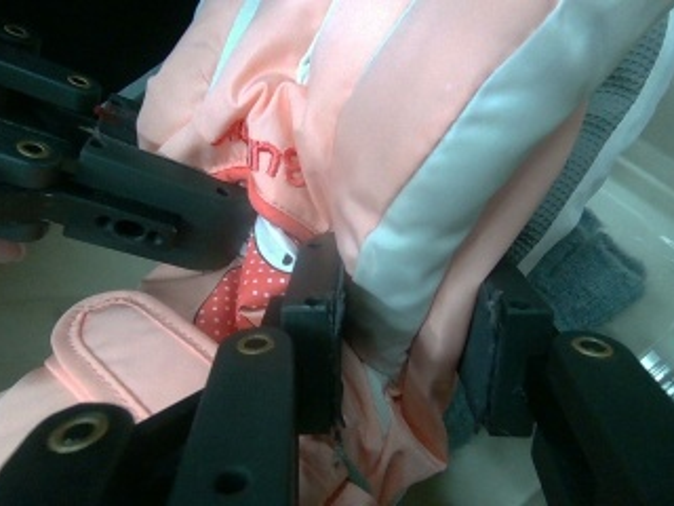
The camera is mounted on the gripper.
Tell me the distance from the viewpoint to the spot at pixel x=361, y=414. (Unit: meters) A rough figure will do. 0.09 m
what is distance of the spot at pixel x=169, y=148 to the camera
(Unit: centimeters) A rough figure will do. 10 cm
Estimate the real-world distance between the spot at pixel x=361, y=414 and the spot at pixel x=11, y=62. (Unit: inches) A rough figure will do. 5 in
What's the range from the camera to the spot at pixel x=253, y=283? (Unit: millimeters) 89 mm
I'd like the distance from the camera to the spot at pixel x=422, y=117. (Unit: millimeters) 64 mm
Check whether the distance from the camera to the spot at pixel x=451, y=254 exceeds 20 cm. no
